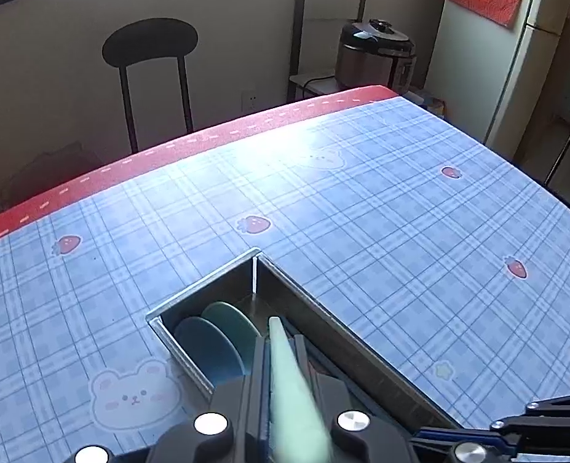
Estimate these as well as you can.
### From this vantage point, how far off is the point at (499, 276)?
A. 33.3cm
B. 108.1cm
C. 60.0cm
A

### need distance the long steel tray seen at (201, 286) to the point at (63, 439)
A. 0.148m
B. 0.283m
A

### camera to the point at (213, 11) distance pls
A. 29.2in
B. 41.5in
B

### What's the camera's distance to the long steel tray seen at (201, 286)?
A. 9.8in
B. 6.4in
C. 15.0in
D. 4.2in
A

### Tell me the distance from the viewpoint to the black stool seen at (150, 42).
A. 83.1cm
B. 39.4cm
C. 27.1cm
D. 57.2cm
A

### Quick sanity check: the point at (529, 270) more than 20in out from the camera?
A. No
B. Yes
A

